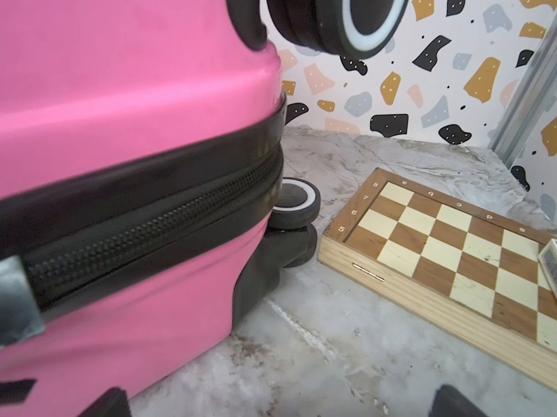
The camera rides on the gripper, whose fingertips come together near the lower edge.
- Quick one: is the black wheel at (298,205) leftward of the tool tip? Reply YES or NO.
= NO
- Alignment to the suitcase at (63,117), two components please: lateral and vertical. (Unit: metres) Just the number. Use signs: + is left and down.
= (0.055, -0.076)
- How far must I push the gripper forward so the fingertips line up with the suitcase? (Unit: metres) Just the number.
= 0.017
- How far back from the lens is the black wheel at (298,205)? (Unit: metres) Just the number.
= 0.230
